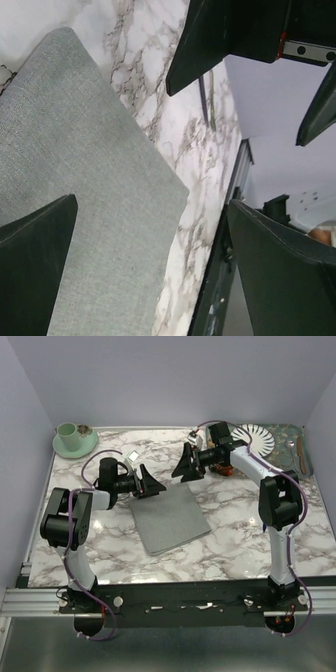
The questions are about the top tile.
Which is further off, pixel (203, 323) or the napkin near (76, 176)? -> Pixel (203, 323).
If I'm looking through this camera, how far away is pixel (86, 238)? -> 23.1 centimeters.
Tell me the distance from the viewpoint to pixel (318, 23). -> 18.6 centimeters.
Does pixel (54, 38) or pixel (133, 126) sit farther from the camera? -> Pixel (133, 126).
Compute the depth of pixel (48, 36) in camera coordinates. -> 21.4 centimeters.
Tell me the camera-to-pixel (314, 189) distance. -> 51.1 centimeters.
